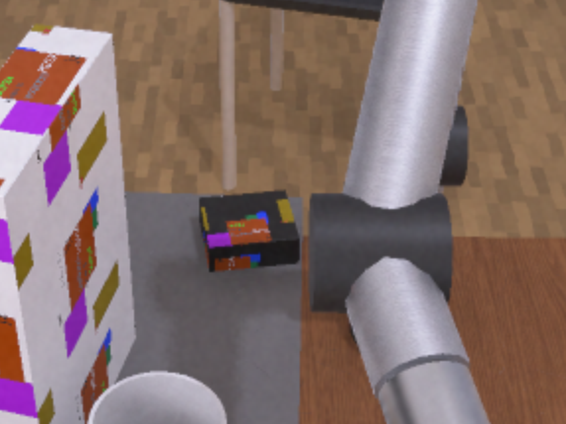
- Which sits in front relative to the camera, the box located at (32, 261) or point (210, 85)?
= box located at (32, 261)
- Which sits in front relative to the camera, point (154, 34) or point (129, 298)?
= point (129, 298)
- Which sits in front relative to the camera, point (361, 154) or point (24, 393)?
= point (361, 154)
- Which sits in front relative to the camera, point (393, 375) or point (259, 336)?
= point (393, 375)
